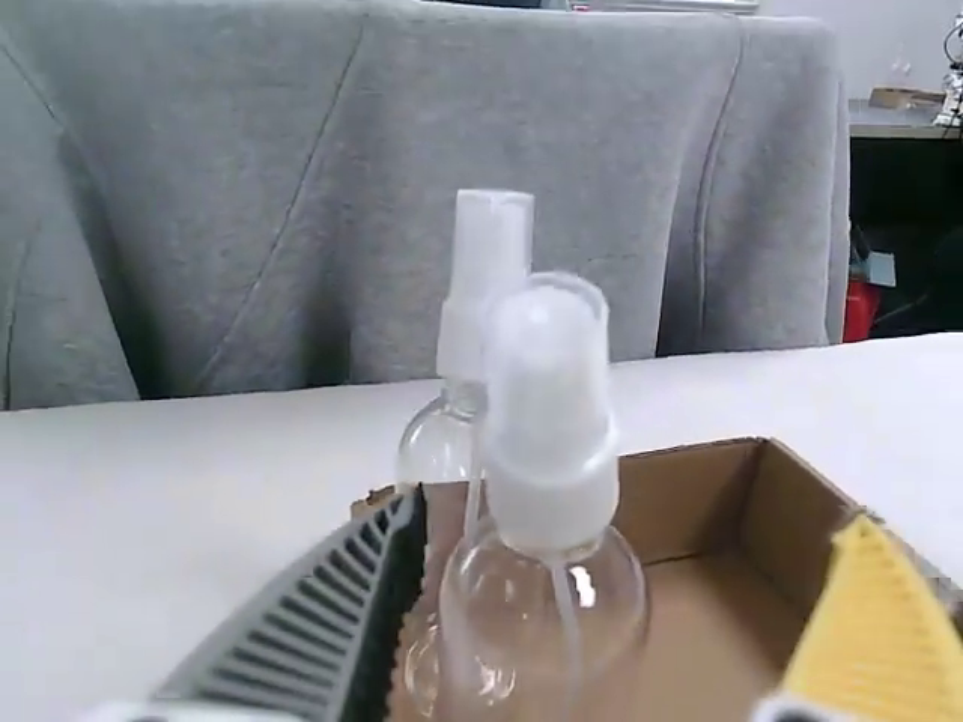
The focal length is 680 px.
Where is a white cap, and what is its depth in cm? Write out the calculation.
Position in the image: (492, 218)
Edges: (474, 380), (499, 190)
Size in pixels = √((499 − 474)² + (380 − 190)²) = 192 px
Physical size ≈ 4.5 cm
Distance from the camera = focal length × physical size ÷ size in pixels = 680 × 4.5 ÷ 192 = 15.9 cm
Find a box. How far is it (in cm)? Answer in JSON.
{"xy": [730, 522], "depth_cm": 27.4}
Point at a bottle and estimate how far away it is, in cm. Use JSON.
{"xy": [543, 609], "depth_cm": 13.0}
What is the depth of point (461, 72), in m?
0.352
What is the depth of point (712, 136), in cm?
41.3
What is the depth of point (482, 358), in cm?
16.2
